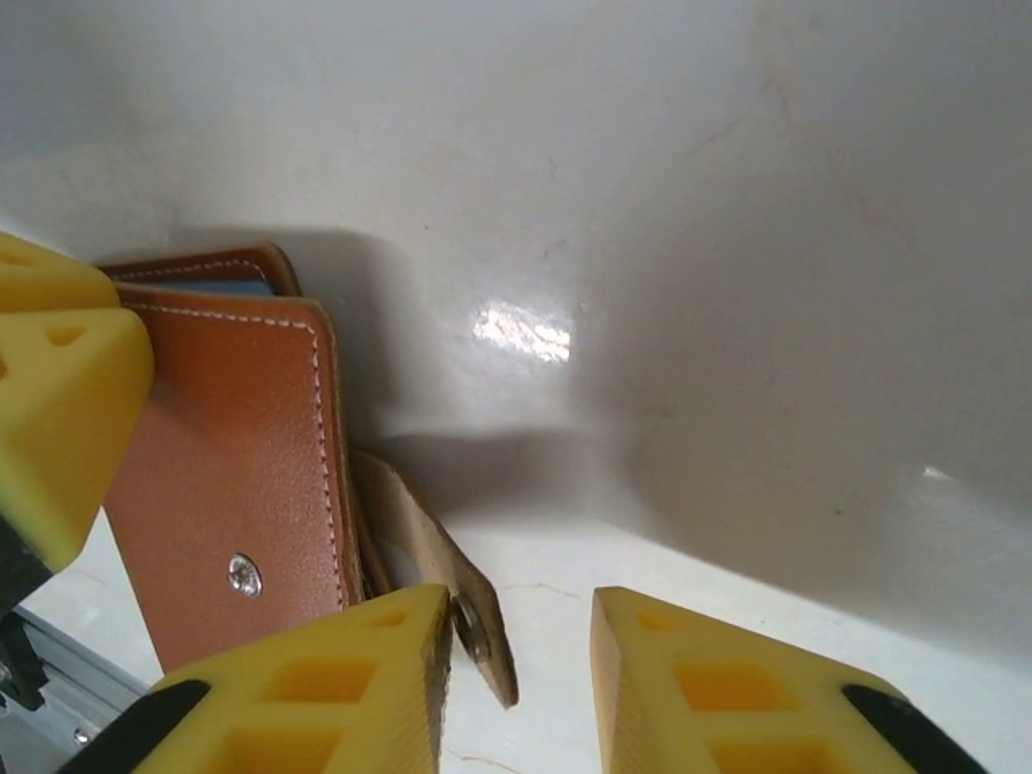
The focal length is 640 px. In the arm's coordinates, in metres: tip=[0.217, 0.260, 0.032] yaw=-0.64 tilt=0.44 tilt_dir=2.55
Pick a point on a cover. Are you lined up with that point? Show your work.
Cover: pixel (226, 437)
Where the gripper would land: (570, 533)
Offset right in the image ≈ -0.059 m
Offset up in the image ≈ 0.014 m
Image right, in the arm's axes = (cos(yaw), sin(yaw)) = (cos(-0.64), sin(-0.64)) = (0.802, -0.597)
Image up, in the arm's axes = (-sin(yaw), cos(yaw)) = (0.597, 0.802)
Move = offset right × image right + offset up × image up = -0.059 × (0.802, -0.597) + 0.014 × (0.597, 0.802) = (-0.039, 0.046) m
New position = tip + move = (0.217, 0.260) + (-0.039, 0.046) = (0.178, 0.306) m
Length of the move = √((-0.039)² + 0.046²) = 0.060 m
Lined up (within 0.02 m)? 0.060 ≥ 0.02, so no
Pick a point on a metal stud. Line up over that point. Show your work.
Metal stud: pixel (245, 574)
Where the gripper would land: (570, 533)
Offset right in the image ≈ -0.060 m
Offset up in the image ≈ -0.018 m
Image right, in the arm's axes = (cos(yaw), sin(yaw)) = (cos(-0.64), sin(-0.64)) = (0.802, -0.597)
Image up, in the arm's axes = (-sin(yaw), cos(yaw)) = (0.597, 0.802)
Move = offset right × image right + offset up × image up = -0.060 × (0.802, -0.597) + (-0.018) × (0.597, 0.802) = (-0.059, 0.021) m
New position = tip + move = (0.217, 0.260) + (-0.059, 0.021) = (0.158, 0.281) m
Length of the move = √((-0.059)² + 0.021²) = 0.063 m
Lined up to begin with (within 0.02 m)? 0.063 ≥ 0.02, so no
